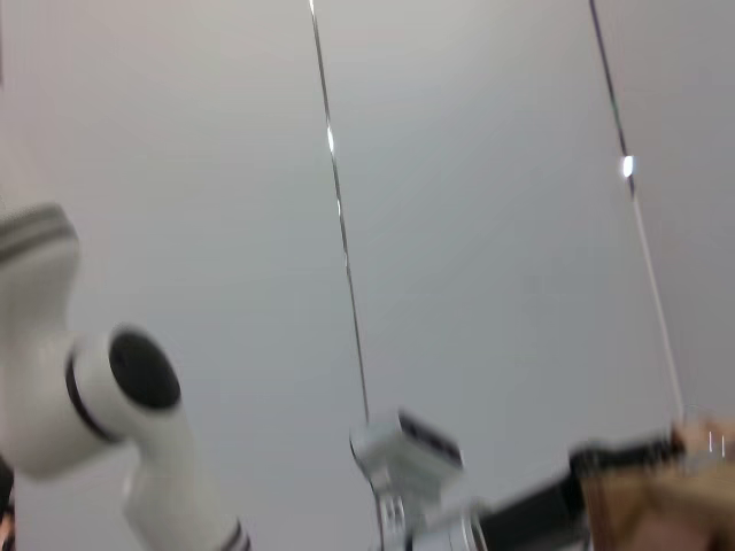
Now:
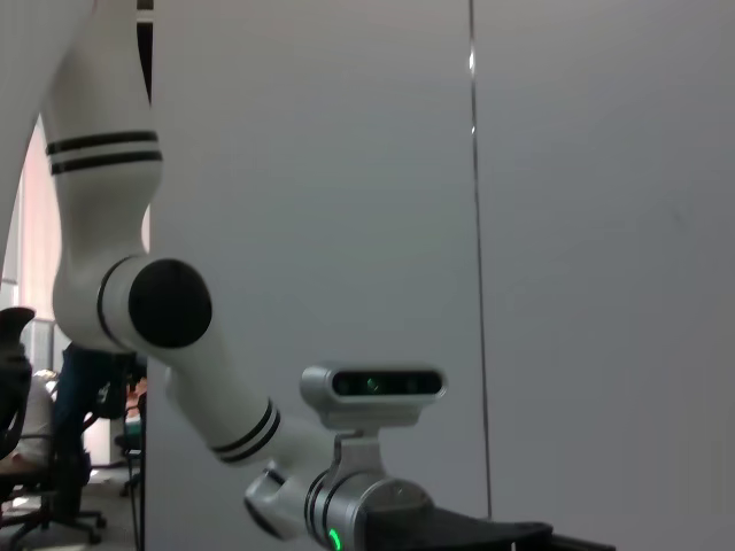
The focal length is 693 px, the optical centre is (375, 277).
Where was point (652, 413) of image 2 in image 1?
[534, 455]
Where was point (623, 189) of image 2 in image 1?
[480, 248]
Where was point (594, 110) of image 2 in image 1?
[445, 178]
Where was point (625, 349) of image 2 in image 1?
[501, 397]
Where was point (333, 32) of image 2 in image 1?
[190, 121]
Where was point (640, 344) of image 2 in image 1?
[514, 391]
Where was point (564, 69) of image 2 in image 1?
[414, 143]
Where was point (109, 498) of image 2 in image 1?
out of view
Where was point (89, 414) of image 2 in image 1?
out of view
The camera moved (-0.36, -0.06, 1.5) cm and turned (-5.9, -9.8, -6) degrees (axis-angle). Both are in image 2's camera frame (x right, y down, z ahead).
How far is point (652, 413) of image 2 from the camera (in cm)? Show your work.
Match in image 1: (534, 455)
Lens distortion: small
Corrected for the turn = (534, 455) rotated by (5.9, 9.8, 6) degrees = (643, 410)
Disparity in x = 643 - 652 = -9 px, too small to triangulate
Estimated depth: about 82.1 cm
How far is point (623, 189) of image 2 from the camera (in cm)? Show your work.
Match in image 1: (480, 248)
Lens distortion: small
Corrected for the turn = (480, 248) rotated by (5.9, 9.8, 6) degrees = (614, 191)
Disparity in x = 614 - 623 = -9 px, too small to triangulate
Estimated depth: about 84.9 cm
